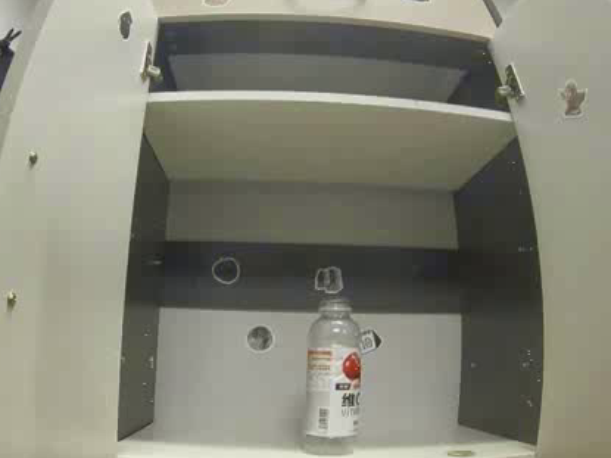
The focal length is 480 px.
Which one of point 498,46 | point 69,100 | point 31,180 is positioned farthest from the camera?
point 498,46

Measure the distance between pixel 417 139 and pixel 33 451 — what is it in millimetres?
576

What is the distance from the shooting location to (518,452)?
1.382ft

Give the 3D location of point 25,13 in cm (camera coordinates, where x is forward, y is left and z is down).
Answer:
(158.8, 111.8, -112.8)

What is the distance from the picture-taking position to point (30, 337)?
0.719 feet

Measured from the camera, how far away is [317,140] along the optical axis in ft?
2.038

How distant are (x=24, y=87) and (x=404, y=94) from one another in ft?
2.096

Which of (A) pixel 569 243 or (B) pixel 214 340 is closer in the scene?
(A) pixel 569 243

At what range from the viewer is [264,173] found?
72.5 cm

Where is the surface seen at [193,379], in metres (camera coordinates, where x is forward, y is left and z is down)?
(0.645, 0.161, 0.251)

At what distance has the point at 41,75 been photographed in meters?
0.234

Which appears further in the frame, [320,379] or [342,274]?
[342,274]

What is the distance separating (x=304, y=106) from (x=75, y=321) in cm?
37.5

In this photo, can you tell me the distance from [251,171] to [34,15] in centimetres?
49.4

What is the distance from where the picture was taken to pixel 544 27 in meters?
0.447

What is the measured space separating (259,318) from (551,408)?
43.3cm

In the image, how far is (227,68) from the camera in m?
0.672

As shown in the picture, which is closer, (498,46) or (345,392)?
(345,392)

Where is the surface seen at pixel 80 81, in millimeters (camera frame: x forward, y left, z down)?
(298, 154, -127)

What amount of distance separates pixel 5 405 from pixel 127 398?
302mm

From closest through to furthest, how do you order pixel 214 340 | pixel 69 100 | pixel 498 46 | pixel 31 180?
pixel 31 180
pixel 69 100
pixel 498 46
pixel 214 340

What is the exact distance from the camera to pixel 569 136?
0.434 meters

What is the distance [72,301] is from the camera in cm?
28.7
